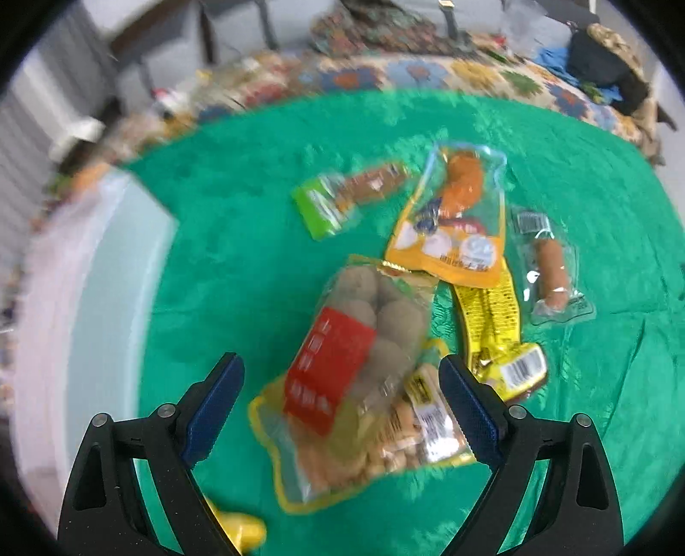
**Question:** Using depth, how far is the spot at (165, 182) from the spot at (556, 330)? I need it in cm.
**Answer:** 51.8 centimetres

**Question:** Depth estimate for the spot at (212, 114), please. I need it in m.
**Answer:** 0.585 metres

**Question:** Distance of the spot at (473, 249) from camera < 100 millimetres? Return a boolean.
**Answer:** false

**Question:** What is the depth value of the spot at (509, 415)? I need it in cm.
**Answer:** 6.3 centimetres

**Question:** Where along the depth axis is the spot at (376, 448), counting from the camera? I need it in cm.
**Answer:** 13.7 centimetres

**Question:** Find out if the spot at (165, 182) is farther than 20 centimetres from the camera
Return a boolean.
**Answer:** true

